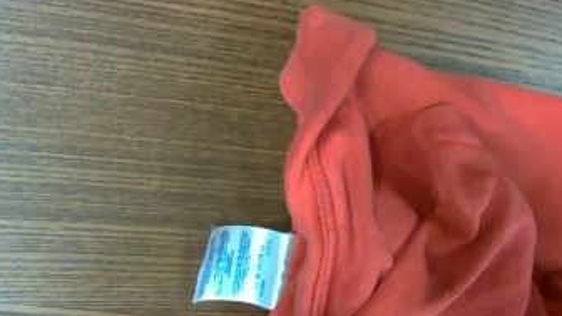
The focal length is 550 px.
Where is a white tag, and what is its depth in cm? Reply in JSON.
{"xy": [250, 251], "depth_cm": 21.8}
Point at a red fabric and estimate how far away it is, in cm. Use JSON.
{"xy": [551, 259], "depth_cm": 24.6}
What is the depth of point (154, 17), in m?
0.193
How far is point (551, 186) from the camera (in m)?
0.237
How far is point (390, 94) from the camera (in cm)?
20.9
